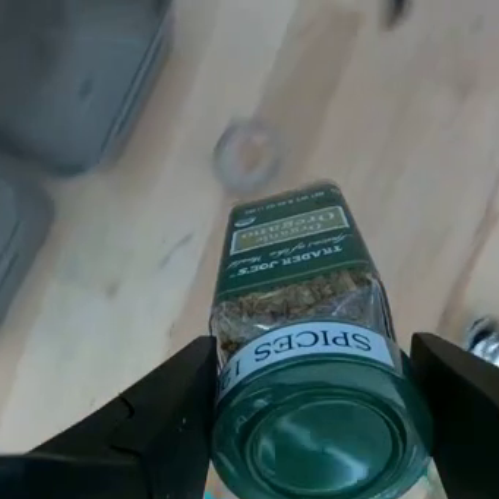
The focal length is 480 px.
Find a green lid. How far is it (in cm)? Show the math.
Pixel: (324, 426)
Endpoints: (228, 488), (410, 384)
Span in pixels = sqrt((410 - 228)^2 + (488 - 384)^2) = 210 px
True span ≈ 4.0 cm
Depth = focal length * true span / span in pixels = 480 * 4.0 / 210 = 9.1 cm
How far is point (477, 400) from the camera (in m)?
0.076
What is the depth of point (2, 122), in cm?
30.8
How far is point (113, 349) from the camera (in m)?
0.341
